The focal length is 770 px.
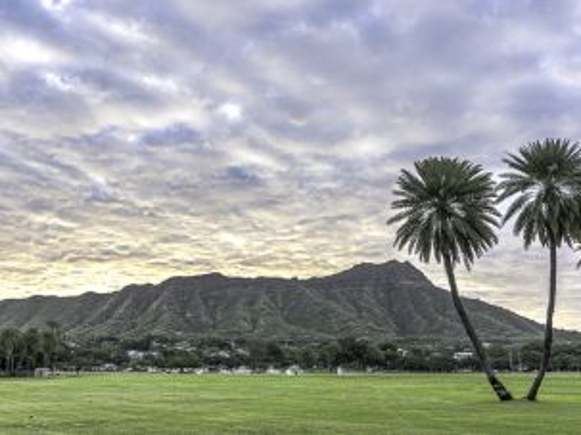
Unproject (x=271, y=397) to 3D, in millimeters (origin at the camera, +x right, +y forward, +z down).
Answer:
(-1350, 55430, 12912)

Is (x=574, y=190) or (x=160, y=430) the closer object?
(x=160, y=430)

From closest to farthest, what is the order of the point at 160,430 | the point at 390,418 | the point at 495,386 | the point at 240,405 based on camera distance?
the point at 160,430 → the point at 390,418 → the point at 240,405 → the point at 495,386

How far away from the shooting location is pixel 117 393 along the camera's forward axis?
61.5 m

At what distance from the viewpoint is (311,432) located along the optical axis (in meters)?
27.4

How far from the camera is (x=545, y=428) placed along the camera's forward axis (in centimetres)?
3019

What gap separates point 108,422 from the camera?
31.6 metres

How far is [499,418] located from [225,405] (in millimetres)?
16544

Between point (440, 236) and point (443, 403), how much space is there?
13526 mm

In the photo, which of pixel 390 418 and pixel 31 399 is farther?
pixel 31 399

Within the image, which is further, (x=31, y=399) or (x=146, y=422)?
(x=31, y=399)

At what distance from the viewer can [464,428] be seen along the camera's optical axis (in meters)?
29.9

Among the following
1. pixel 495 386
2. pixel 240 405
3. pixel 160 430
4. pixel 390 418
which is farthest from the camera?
pixel 495 386

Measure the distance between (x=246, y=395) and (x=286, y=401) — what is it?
950cm

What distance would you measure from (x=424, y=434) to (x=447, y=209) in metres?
32.7

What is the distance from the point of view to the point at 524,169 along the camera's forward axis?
195 feet

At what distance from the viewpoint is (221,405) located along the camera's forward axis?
45.1 meters

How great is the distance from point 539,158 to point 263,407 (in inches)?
1158

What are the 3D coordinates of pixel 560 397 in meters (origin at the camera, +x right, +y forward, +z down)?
(21.01, 60.21, 13.98)

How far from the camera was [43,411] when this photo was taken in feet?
126

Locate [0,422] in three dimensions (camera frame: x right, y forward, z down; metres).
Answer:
(-11.70, 31.20, 8.30)

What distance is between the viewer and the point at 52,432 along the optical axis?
88.8 feet

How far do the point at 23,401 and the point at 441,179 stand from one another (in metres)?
32.7
